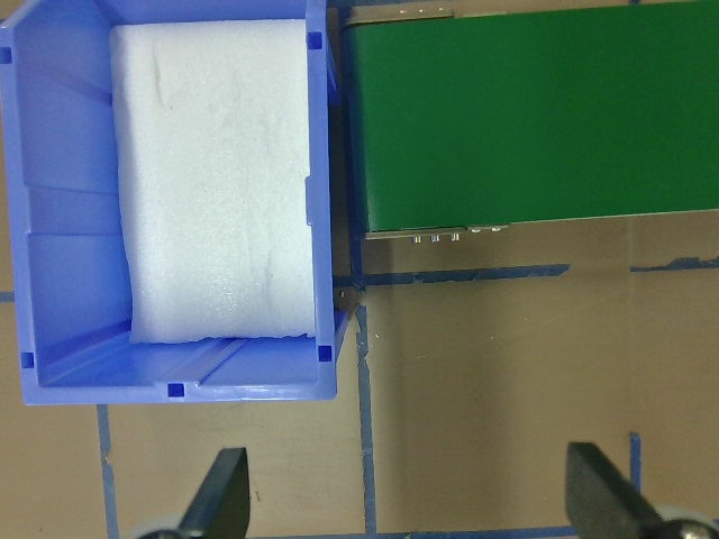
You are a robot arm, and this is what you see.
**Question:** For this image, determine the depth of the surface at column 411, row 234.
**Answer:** approx. 388 millimeters

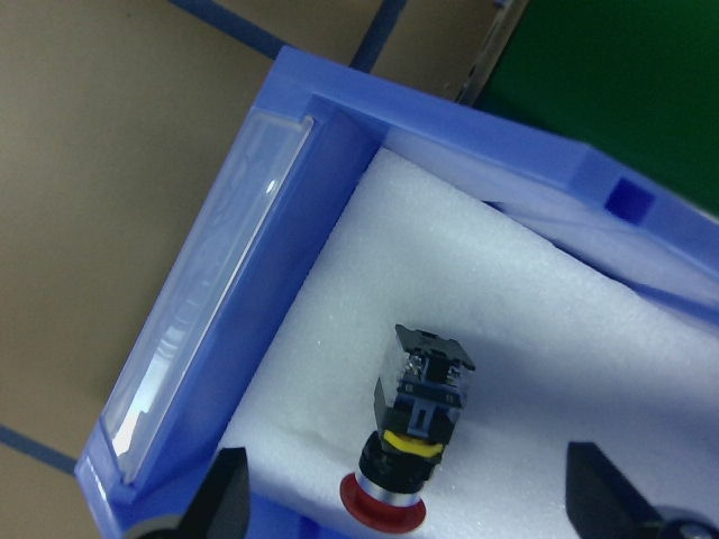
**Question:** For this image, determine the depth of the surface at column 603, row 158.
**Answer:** approx. 120 millimeters

